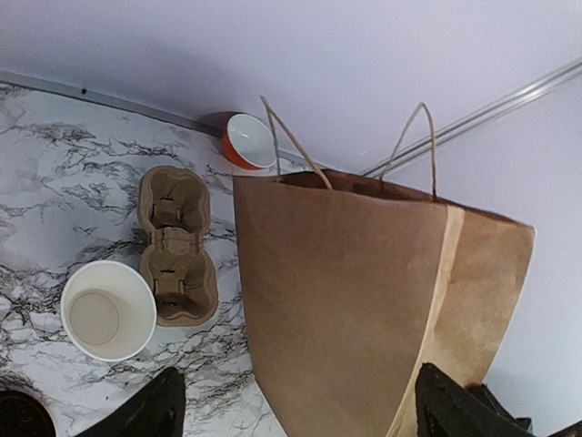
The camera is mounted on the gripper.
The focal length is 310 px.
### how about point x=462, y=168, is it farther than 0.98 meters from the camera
No.

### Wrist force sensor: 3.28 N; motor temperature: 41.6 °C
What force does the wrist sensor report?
3.28 N

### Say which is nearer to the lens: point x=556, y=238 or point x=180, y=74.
Point x=180, y=74 is nearer the lens.

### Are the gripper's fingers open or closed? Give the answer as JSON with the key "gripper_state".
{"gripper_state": "open"}

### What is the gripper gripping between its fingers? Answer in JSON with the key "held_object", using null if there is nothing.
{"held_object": null}

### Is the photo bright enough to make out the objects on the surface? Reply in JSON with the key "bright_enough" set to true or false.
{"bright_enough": true}

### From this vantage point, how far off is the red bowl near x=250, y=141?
It's roughly 0.581 meters from the lens.

